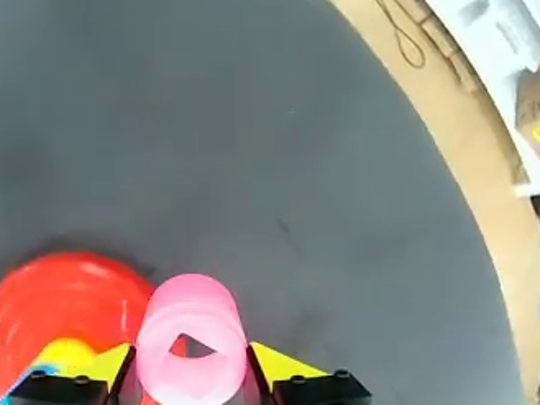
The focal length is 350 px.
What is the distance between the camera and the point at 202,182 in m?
0.257

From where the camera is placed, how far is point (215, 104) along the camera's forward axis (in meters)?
0.263

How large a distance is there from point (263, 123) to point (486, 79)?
1.285 m

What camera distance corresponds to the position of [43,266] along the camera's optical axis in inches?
8.00

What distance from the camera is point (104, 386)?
0.248ft

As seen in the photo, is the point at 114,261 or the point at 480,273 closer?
the point at 114,261

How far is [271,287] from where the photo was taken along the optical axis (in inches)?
10.44

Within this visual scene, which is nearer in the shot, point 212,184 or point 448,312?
point 212,184

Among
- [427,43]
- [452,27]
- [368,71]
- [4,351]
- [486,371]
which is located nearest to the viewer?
[4,351]

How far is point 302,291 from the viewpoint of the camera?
0.890ft

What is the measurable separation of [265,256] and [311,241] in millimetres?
39

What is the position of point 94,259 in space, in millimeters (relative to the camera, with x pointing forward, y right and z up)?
(221, -123, -40)

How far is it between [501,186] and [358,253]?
1.334 m

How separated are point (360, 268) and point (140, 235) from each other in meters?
0.180

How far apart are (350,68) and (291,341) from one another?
0.242 metres

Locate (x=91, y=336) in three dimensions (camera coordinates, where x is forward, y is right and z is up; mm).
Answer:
(205, -122, -94)

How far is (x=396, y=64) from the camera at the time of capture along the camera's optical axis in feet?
3.748

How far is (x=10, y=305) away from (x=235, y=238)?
18.0 cm

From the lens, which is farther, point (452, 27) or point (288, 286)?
point (452, 27)

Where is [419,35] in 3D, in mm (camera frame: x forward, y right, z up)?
(1187, 625, 665)

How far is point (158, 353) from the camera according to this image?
0.097 meters

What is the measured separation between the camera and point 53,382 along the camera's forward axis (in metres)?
0.070

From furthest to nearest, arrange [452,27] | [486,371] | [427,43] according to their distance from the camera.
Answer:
[427,43] > [452,27] > [486,371]
